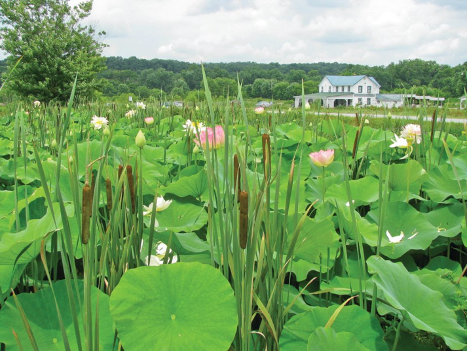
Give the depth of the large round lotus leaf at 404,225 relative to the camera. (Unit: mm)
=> About 3169 mm from the camera.
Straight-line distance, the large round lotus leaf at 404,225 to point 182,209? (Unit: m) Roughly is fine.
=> 1.28 m or so.
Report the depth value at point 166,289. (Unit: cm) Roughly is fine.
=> Somewhere near 309 cm.
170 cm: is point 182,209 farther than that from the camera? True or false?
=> true
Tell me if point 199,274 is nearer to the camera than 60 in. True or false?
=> false
